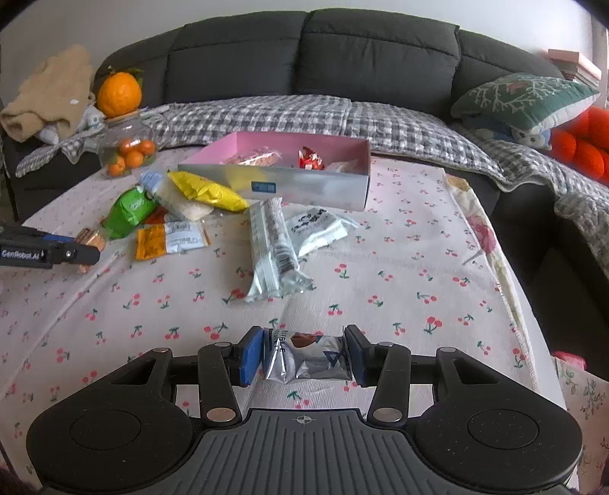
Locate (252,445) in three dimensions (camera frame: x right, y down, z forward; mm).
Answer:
(-10, 34, 45)

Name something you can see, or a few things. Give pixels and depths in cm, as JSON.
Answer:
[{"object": "long silver pack", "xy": [272, 248], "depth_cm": 21.8}, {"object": "white pouch", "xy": [320, 229], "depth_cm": 26.5}, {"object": "small silver chocolate packet", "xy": [306, 360], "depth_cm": 12.6}]

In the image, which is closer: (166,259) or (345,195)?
(166,259)

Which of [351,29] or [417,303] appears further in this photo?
[351,29]

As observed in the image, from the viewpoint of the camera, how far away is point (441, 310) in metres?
0.204

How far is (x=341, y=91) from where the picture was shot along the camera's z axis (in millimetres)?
831

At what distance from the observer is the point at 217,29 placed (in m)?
0.862

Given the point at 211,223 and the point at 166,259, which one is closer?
the point at 166,259

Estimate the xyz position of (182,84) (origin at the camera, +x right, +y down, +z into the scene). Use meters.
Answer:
(-0.507, -0.737, 0.925)

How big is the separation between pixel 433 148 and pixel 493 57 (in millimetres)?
763

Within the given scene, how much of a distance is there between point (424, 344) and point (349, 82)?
0.917m

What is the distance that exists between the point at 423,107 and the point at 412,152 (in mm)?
512

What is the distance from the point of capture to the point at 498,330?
18.2 centimetres

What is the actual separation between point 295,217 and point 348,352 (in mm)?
192

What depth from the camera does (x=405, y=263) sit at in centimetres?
25.1

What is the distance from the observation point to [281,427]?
5.1 centimetres

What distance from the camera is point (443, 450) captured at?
0.040 meters

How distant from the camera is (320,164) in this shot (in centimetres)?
39.6
